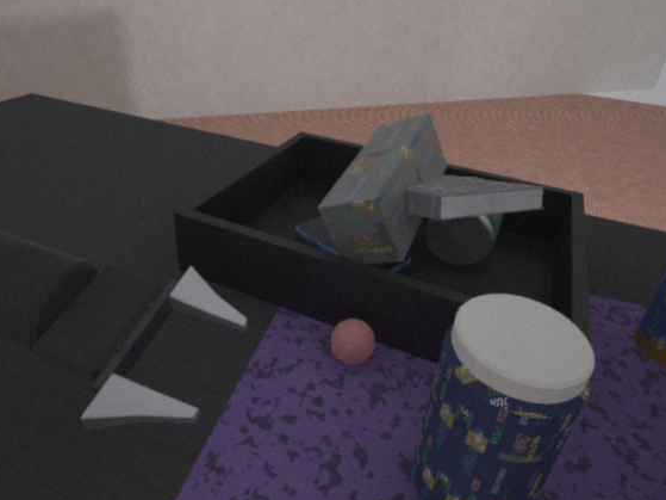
[request] How far is the jar located at [499, 412] from where the picture was taken? [mm] A rough figure will do.
[reply] Approximately 260 millimetres
[request] How far is the book located at [470, 198] from where the picture was taken? [mm] A rough figure will do.
[reply] Approximately 439 millimetres
[request] How far is the ball located at [353, 341] from where the picture was taken? [mm] A rough figure will do.
[reply] Approximately 420 millimetres
[request] How far is pixel [452, 154] from where the picture was taken? [mm] A rough figure will do.
[reply] Approximately 2784 millimetres
[request] How far is pixel [452, 363] from where the picture was taken? [mm] A rough figure will do.
[reply] Approximately 280 millimetres
[request] How far is pixel [8, 357] from where the picture was taken? [mm] A rough figure will do.
[reply] Approximately 416 millimetres
